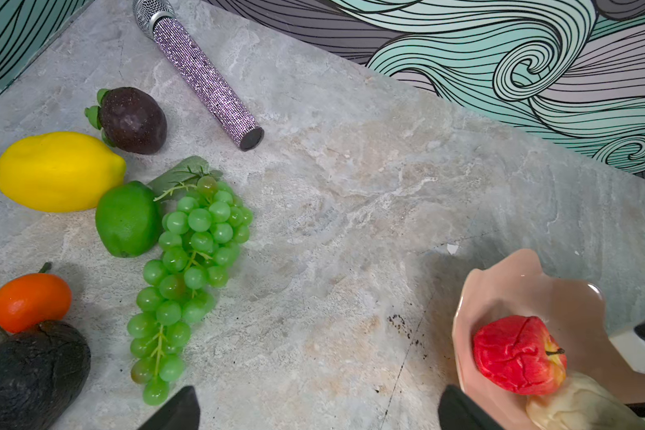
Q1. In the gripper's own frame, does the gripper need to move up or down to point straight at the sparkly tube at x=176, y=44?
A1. Up

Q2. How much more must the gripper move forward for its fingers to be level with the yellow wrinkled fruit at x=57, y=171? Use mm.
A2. About 163 millimetres

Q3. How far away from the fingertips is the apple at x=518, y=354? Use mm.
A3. About 255 millimetres

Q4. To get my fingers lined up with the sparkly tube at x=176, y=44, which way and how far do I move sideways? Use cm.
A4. 17.1 centimetres left

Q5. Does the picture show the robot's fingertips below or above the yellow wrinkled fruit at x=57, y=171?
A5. Below

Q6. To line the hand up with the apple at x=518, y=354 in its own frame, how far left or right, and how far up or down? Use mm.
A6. 191 millimetres right and 118 millimetres down

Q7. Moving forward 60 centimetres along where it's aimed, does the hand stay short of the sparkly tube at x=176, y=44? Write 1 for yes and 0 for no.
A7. 0

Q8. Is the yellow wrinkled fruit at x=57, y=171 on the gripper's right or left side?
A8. Left

